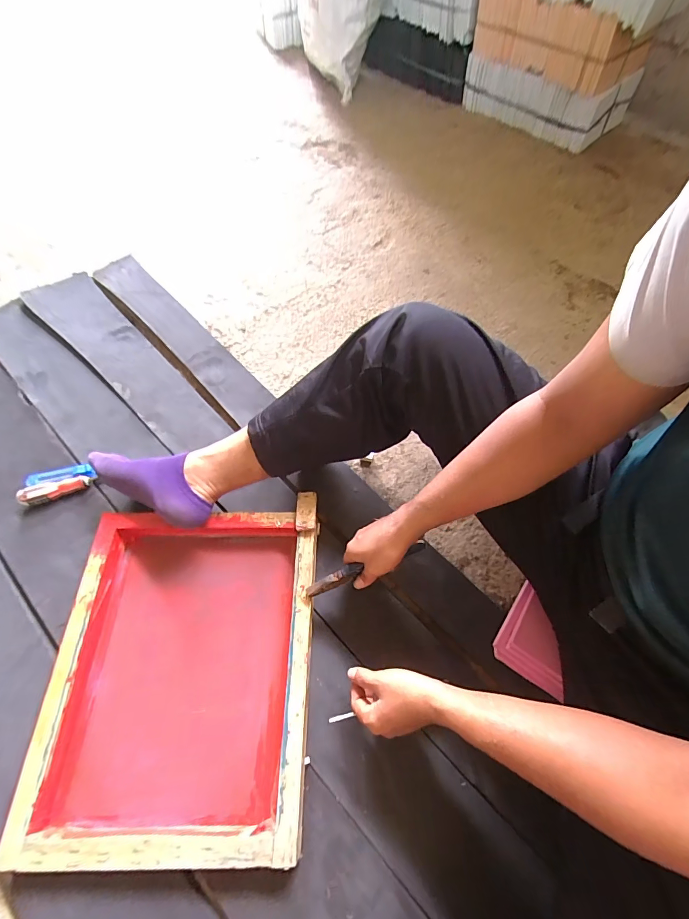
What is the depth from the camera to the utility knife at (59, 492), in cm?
67.9
